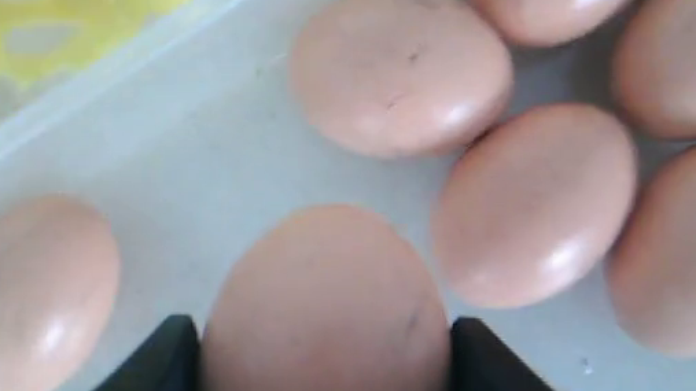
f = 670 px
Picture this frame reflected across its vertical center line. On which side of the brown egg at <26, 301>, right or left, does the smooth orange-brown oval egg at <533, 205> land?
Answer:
left
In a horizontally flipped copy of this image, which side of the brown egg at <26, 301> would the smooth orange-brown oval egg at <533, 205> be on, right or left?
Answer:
left
